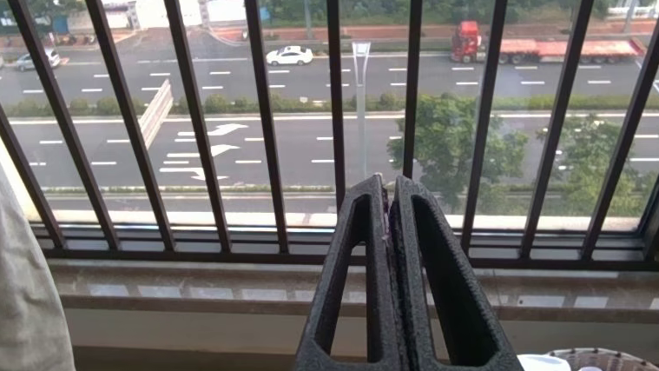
| point [573, 263] z-depth | 45.1 in |
| farther target (point [613, 155], point [215, 225]) | point [215, 225] |
| measured depth of point [286, 174] | 44.3 in |
| point [63, 159] camera range | 44.8 in |
| point [505, 7] or point [217, 141] nearer camera | point [505, 7] |
